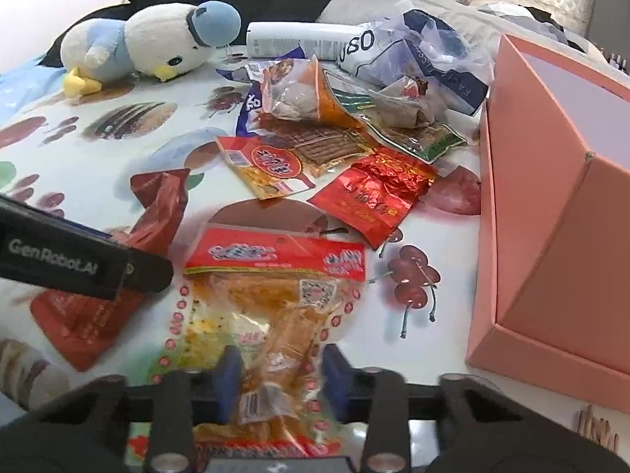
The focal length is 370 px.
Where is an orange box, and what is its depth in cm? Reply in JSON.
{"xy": [573, 309], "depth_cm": 11.3}
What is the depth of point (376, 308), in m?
0.189
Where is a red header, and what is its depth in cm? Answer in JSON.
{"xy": [224, 249], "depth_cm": 21.1}
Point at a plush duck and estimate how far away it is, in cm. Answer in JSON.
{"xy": [163, 41], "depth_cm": 38.5}
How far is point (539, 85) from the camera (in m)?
0.136
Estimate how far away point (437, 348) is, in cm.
17.2
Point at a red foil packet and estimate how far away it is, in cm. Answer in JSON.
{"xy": [374, 194], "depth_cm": 24.7}
